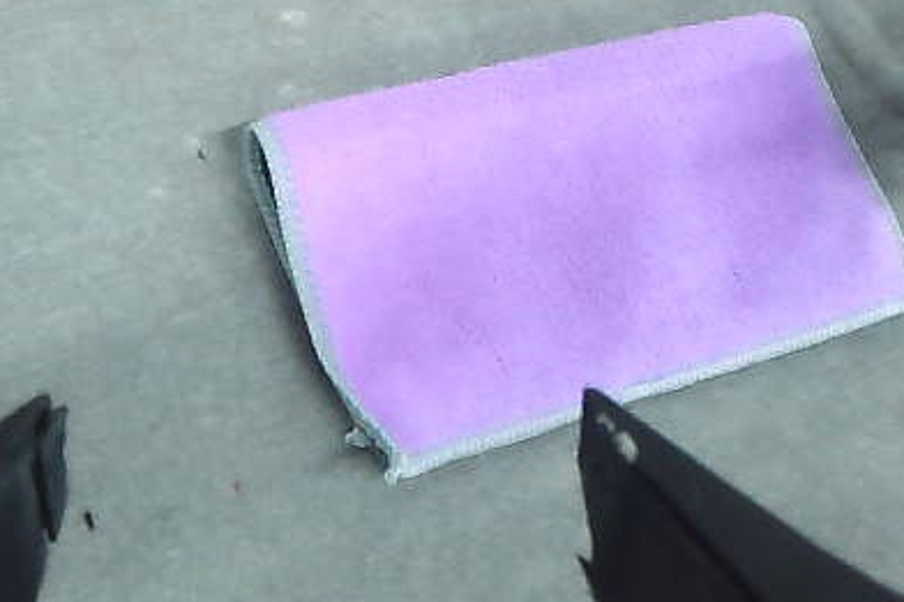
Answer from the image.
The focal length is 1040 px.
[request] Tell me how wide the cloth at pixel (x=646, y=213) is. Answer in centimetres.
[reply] 12.4 centimetres or so.
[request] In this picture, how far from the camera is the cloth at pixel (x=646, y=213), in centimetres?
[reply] Around 37.9 centimetres.
